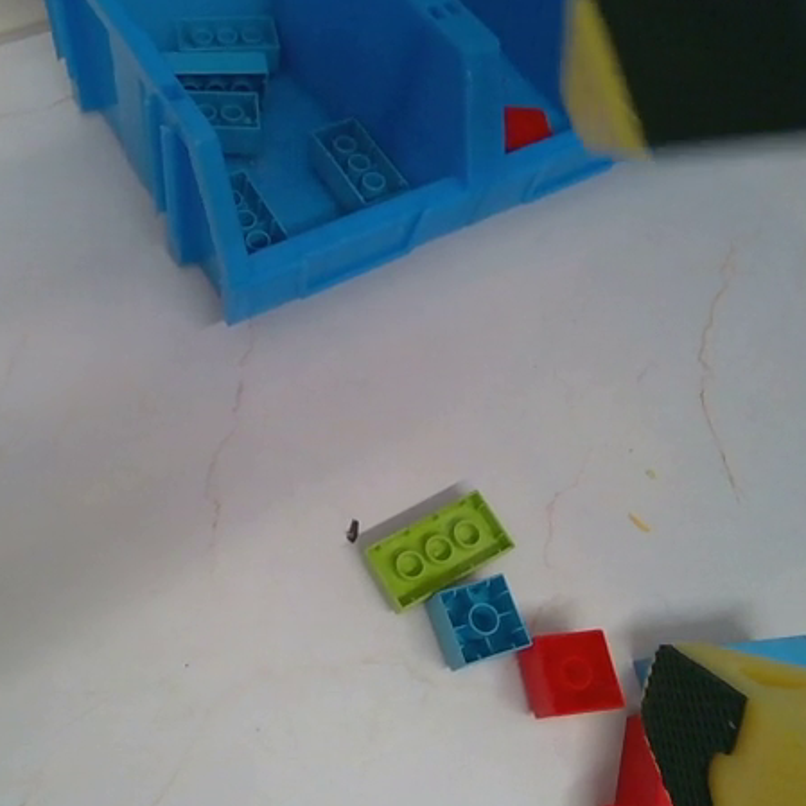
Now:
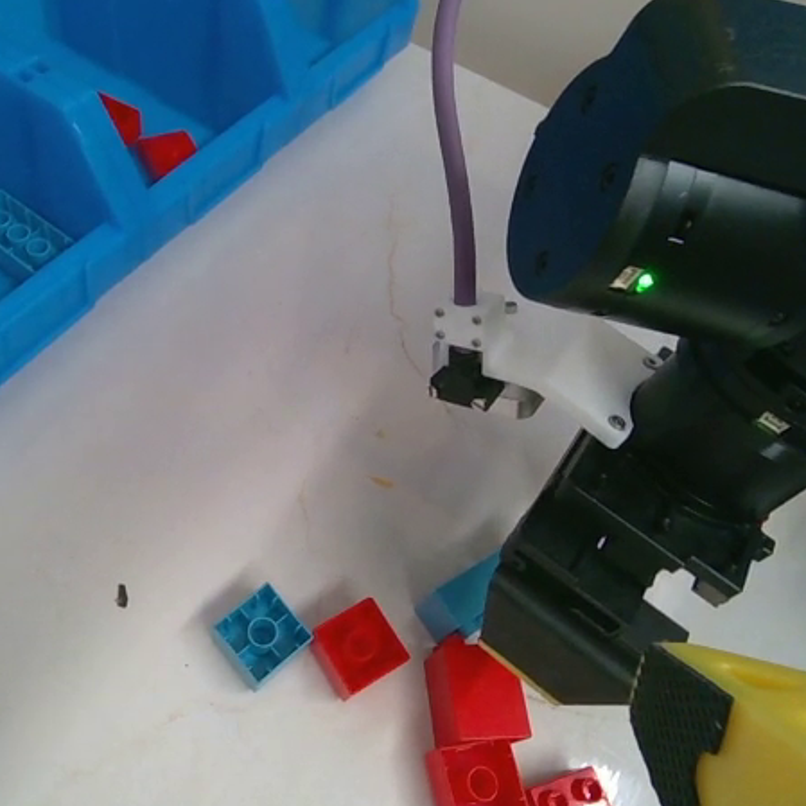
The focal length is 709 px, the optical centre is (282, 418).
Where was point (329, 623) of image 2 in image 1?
[550, 638]
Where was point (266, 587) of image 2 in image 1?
[499, 578]
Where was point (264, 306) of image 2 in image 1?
[568, 307]
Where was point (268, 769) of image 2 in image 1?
[442, 748]
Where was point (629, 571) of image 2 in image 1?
moved
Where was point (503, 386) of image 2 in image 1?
moved
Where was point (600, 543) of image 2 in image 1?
moved
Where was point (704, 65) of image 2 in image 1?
moved
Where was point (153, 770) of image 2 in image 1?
[335, 701]
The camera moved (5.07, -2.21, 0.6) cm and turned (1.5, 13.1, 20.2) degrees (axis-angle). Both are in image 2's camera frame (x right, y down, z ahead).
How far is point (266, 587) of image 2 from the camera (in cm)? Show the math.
In image 1: (499, 578)
Lens distortion: small
Without the rotation = (499, 578) rotated by (-1.5, -13.1, -20.2) degrees = (377, 535)
Parallax in x = 377 − 266 = 111 px
Pixels from centre = 377 − 282 = 95 px
Depth = (focal length × move right − pixels from centre × move ahead) / parallax = (709 × 5.07 − 95 × 0.6) / 111 = (3594.63 − 57) / 111 = 3537.63 / 111 = 31.9 cm
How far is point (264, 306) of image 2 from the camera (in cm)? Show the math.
In image 1: (568, 307)
Lens distortion: small
Without the rotation = (568, 307) rotated by (-1.5, -13.1, -20.2) degrees = (347, 272)
Parallax in x = 347 − 264 = 83 px
Pixels from centre = 347 − 282 = 65 px
Depth = (focal length × move right − pixels from centre × move ahead) / parallax = (709 × 5.07 − 65 × 0.6) / 83 = (3594.63 − 39) / 83 = 3555.63 / 83 = 42.8 cm
